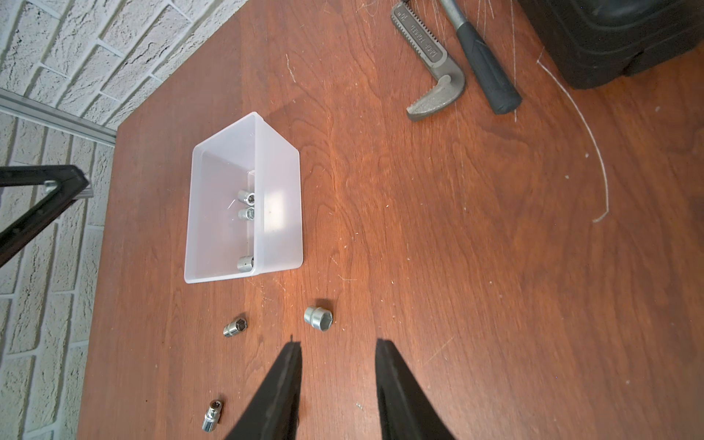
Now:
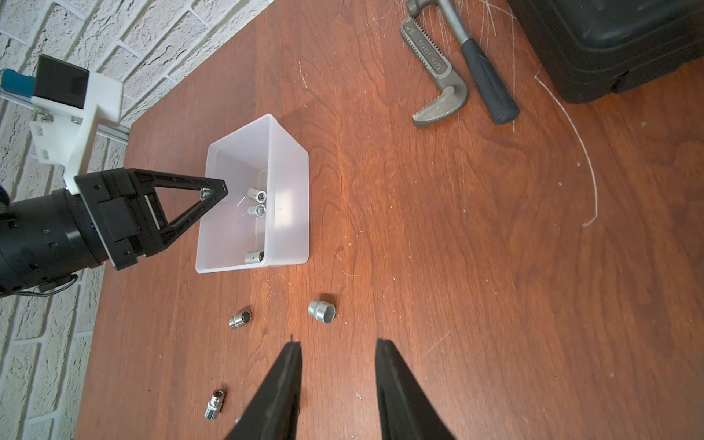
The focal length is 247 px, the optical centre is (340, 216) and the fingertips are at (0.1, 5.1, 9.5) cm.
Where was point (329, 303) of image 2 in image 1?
[325, 310]
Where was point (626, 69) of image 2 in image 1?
[640, 48]
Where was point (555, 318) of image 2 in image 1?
[565, 321]
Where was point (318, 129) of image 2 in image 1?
[308, 126]
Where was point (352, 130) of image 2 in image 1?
[344, 125]
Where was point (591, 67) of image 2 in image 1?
[602, 48]
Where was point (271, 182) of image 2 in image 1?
[259, 184]
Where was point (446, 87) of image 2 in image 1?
[441, 76]
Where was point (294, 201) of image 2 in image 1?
[285, 203]
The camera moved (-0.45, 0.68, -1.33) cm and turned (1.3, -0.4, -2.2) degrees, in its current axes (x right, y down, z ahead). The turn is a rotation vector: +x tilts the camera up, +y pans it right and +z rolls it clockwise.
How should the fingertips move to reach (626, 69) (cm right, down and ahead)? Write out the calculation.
Match in image 1: (640, 48)
Lens distortion: small
Corrected for the turn = (640, 48) rotated by (-1.3, 0.4, 2.2) degrees = (646, 66)
Parallax in x = 646 - 626 = 20 px
Pixels from centre = 646 - 340 = 306 px
Depth = (focal length × move right - pixels from centre × move ahead) / parallax = (247 × (-0.45) - 306 × (-1.33)) / 20 = (-111.15 - (-406.98)) / 20 = 295.83 / 20 = 14.8 cm
Right of the camera ≈ 17.2 cm
Down from the camera ≈ -8.2 cm
From the fingertips = (right, down, depth) - fingertips = (17.2, -8.2, 14.8) - (0.1, 5.1, 9.5) = (17.1, -13.3, 5.3) cm
Would closing now pinch that exact spot? no
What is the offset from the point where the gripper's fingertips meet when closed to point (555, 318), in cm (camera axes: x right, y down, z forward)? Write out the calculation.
Match in image 1: (565, 321)
Lens distortion: small
Corrected for the turn = (565, 321) rotated by (-1.3, 0.4, 2.2) degrees = (566, 337)
Parallax in y = 337 - 318 = 19 px
Pixels from centre = 337 - 216 = 121 px
Depth = (focal length × move down - pixels from centre × move ahead) / parallax = (247 × 0.68 - 121 × (-1.33)) / 19 = (167.96 - (-160.93)) / 19 = 328.89 / 19 = 17.3 cm
Right of the camera ≈ 15.1 cm
Down from the camera ≈ 6.7 cm
From the fingertips = (right, down, depth) - fingertips = (15.1, 6.7, 17.3) - (0.1, 5.1, 9.5) = (15.0, 1.6, 7.8) cm
Would closing now pinch that exact spot? no
